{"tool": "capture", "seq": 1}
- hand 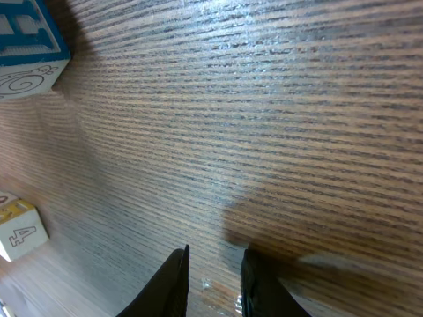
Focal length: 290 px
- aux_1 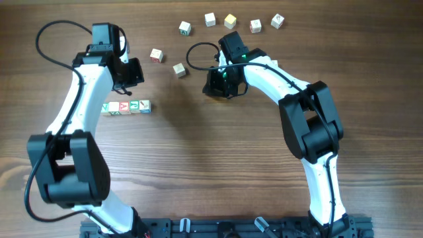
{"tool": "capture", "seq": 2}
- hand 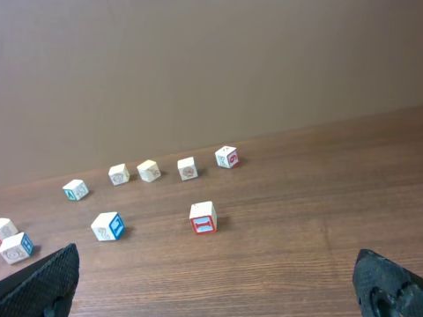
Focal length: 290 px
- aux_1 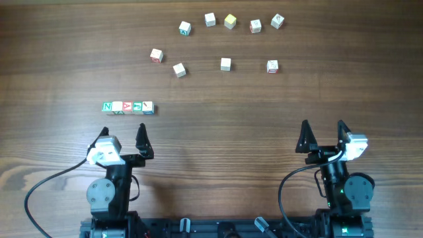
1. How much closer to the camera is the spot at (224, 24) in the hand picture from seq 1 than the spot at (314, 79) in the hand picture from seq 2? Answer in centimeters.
48.5 centimeters.
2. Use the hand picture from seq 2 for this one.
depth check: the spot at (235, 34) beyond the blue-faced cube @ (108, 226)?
Yes.
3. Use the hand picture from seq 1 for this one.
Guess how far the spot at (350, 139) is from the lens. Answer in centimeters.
6.1 centimeters.
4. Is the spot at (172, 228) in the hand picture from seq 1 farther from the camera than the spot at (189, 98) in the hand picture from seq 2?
No.
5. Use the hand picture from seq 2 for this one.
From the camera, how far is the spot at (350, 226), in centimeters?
33.3 centimeters.
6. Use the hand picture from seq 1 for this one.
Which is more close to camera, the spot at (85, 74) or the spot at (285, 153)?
The spot at (285, 153).
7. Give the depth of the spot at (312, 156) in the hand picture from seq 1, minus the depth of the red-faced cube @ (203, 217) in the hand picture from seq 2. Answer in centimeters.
-31.0 centimeters.
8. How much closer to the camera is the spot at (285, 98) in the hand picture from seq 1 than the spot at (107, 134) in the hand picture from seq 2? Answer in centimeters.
57.9 centimeters.
